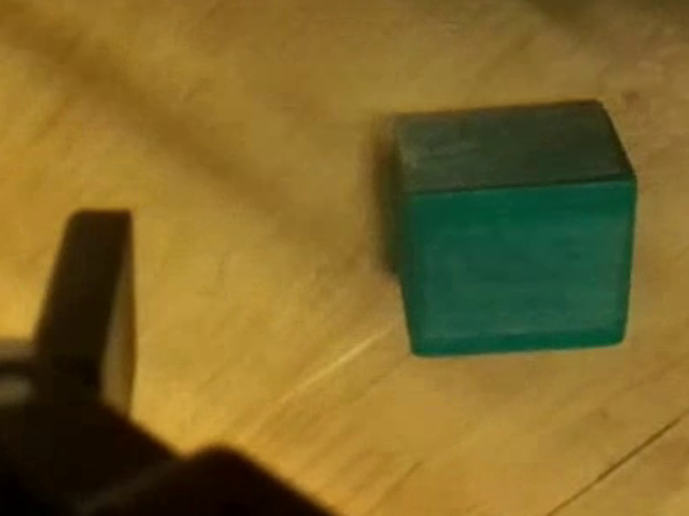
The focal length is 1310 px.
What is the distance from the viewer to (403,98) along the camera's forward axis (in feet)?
0.862

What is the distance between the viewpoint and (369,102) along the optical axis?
26.3 cm

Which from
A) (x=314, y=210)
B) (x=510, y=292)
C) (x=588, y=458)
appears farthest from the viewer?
(x=588, y=458)

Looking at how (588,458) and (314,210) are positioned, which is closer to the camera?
(314,210)

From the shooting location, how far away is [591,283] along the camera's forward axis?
24.8 centimetres

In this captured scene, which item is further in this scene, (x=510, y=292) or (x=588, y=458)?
(x=588, y=458)

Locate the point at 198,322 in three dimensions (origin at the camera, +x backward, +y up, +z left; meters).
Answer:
(-0.292, -0.014, 0.033)

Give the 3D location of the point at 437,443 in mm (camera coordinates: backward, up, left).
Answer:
(-314, -44, -22)

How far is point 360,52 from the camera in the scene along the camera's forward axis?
25.7 cm

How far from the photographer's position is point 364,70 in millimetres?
259

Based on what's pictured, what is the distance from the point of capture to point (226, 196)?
0.274 m

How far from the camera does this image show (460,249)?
0.803 feet

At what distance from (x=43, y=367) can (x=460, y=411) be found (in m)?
0.202

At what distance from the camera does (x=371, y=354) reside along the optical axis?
0.298 metres

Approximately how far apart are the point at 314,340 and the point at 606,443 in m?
0.076

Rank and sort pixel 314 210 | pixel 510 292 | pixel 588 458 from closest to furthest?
pixel 510 292 → pixel 314 210 → pixel 588 458

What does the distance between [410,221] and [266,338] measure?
65mm

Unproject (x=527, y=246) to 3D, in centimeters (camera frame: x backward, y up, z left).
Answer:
(-24.4, 0.2, -3.4)

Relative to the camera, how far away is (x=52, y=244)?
0.279 metres

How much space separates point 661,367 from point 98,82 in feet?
0.468

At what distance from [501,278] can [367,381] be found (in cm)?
6.4

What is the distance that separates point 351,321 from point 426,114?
0.054 metres
